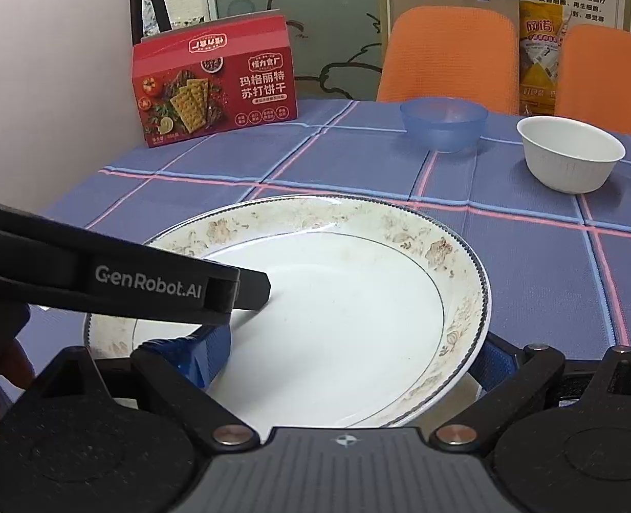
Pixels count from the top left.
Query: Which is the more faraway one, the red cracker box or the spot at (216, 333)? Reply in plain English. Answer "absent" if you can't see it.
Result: When the red cracker box and the spot at (216, 333) are compared by camera distance, the farther is the red cracker box.
